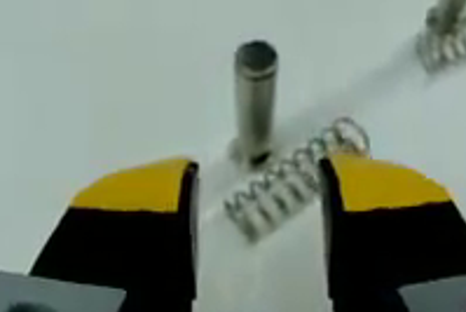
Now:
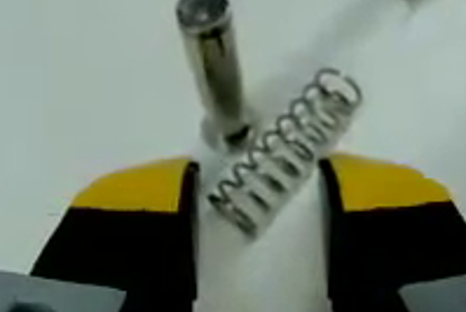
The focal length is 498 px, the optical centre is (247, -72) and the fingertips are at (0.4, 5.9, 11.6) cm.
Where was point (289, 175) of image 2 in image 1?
[295, 199]
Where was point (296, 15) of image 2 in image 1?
[329, 70]
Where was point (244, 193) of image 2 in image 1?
[255, 206]
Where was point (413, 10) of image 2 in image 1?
[432, 81]
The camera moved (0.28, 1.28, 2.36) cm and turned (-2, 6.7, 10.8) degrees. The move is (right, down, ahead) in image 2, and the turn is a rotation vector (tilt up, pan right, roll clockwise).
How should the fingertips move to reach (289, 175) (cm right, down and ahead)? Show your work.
Match in image 1: (295, 199)
Lens distortion: too large to triangulate
Estimated depth ~ 12.6 cm
Right of the camera ~ 1.2 cm
Down from the camera ~ 6.9 cm
From the fingertips = (right, down, depth) - fingertips = (1.2, 6.9, 12.6) - (0.4, 5.9, 11.6) = (0.8, 1.0, 1.0) cm
Between the fingers? maybe
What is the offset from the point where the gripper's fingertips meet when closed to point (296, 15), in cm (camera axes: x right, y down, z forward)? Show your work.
Match in image 1: (329, 70)
Lens distortion: too large to triangulate
Estimated depth ~ 17.0 cm
Right of the camera = (x - centre x) * depth / focal length = (296 - 247) * 17.0 / 498 = 1.7 cm
Down from the camera = (y - centre y) * depth / focal length = (15 - (-72)) * 17.0 / 498 = 3.0 cm
From the fingertips = (right, down, depth) - fingertips = (1.7, 3.0, 17.0) - (0.4, 5.9, 11.6) = (1.3, -2.9, 5.4) cm
Between the fingers? no
